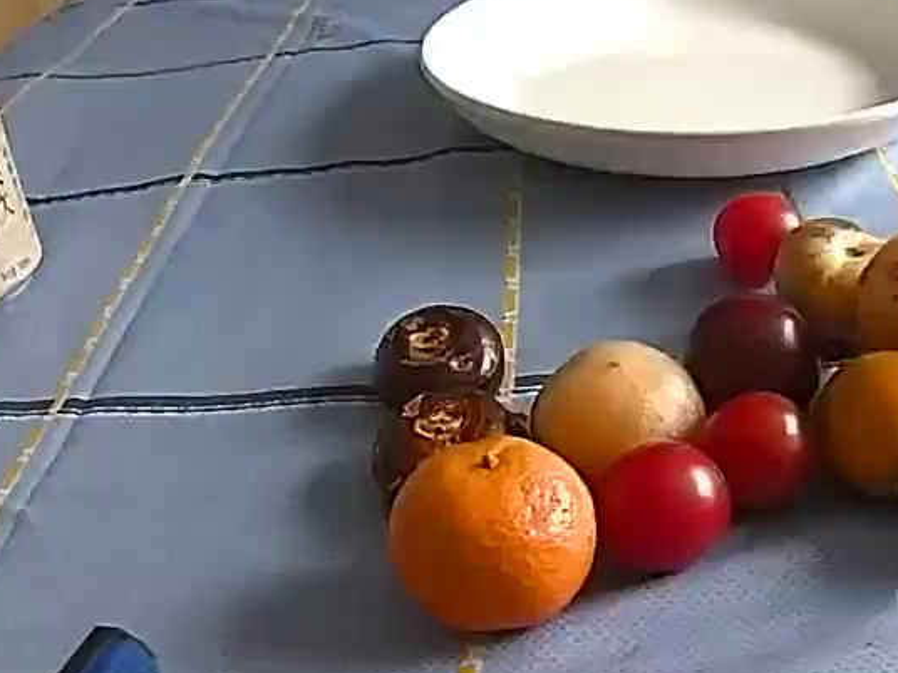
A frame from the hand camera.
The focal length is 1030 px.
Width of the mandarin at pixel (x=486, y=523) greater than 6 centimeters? no
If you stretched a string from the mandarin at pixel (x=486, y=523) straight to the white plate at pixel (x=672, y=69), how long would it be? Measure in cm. 35.1 centimeters
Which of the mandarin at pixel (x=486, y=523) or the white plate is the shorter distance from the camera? the mandarin
